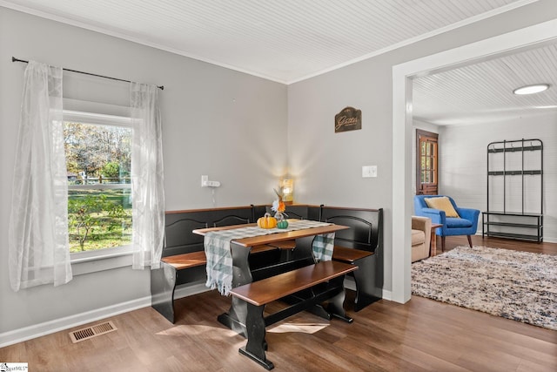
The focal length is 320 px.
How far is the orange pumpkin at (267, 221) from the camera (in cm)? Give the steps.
Opposite edges: (257, 221), (277, 221)
Physical span ~ 18.8 cm
Apparent span = 277 - 257 = 20 px
Distance = focal length * physical span / apparent span = 320 * 18.8 / 20 = 300.8 cm
